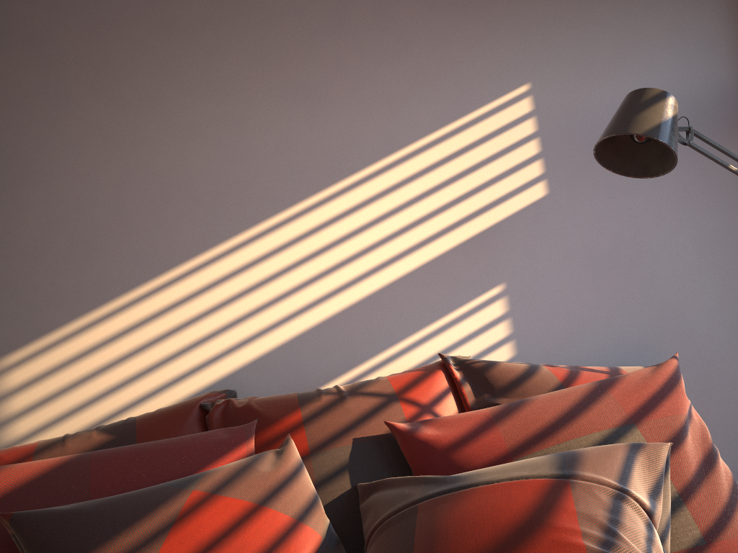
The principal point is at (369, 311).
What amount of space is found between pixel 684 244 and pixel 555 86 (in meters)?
0.68

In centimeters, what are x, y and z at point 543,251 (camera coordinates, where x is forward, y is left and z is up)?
(206, -56, 19)

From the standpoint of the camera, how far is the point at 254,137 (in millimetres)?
1972

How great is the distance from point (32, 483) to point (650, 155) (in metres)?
1.62

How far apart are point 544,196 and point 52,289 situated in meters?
1.54

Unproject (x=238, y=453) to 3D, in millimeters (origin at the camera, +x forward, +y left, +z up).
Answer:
(1500, 307, -335)

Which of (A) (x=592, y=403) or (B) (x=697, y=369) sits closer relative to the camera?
(A) (x=592, y=403)

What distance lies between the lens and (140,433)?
1.61m

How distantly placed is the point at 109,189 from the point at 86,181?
0.23ft

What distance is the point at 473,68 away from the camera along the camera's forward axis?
2079 millimetres

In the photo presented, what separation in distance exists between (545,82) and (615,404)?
1175mm

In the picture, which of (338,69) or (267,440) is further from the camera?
(338,69)

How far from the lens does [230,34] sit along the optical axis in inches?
78.2

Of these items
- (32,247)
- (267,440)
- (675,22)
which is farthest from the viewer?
(675,22)

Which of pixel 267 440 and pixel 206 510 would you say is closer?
pixel 206 510

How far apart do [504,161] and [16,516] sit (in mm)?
1653

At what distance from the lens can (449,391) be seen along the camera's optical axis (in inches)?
68.3

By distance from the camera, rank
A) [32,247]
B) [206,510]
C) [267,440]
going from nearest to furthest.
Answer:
[206,510] < [267,440] < [32,247]

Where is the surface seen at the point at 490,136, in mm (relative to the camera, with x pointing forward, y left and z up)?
(2070, -394, 568)

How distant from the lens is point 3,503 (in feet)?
4.14

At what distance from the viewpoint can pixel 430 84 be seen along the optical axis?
206 centimetres

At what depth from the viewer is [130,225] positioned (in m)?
1.90

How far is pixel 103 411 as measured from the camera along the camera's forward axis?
6.09ft
